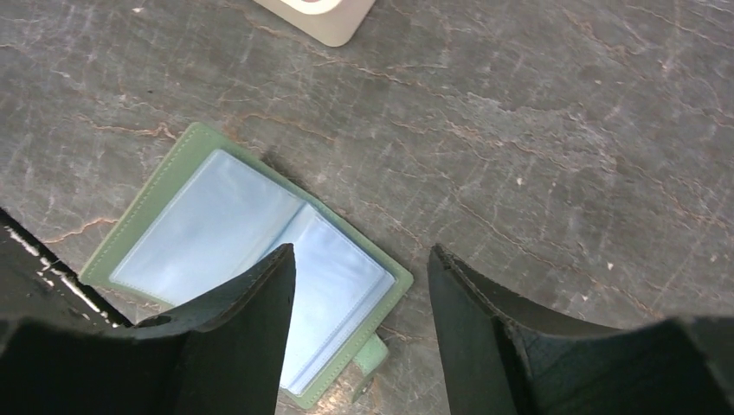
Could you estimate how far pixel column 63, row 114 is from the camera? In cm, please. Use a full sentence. In this image, the depth of pixel column 63, row 114 is roughly 24.7 cm.
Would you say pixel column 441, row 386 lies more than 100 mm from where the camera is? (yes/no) yes
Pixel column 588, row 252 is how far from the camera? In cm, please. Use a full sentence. The camera is separated from pixel column 588, row 252 by 22.0 cm.
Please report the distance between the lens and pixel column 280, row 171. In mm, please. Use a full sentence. The z-distance from the camera to pixel column 280, row 171 is 235 mm.
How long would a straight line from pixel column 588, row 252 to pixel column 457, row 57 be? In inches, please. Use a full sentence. Going straight from pixel column 588, row 252 to pixel column 457, row 57 covers 5.5 in.
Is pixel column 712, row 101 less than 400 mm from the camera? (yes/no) yes
